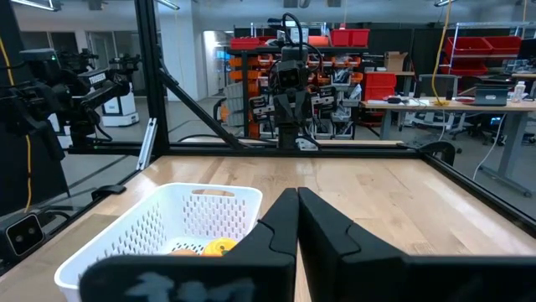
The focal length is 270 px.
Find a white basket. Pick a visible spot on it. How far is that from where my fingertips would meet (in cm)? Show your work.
Where the fingertips would meet: pixel (294, 198), depth ≈ 10.9 cm
White basket: pixel (179, 218), depth ≈ 38.2 cm
Ahead = object depth - fingertip depth = 38.2 - 10.9 = 27.3 cm
Right of the fingertips ≈ -13.7 cm
Down from the fingertips ≈ 7.6 cm
Straight-line distance = sqrt(ahead^2 + right^2 + down^2) = sqrt(27.3^2 + (-13.7)^2 + 7.6^2) = 31.5 cm
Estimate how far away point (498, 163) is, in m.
2.812
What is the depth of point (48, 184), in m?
2.035
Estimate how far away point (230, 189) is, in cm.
36.1
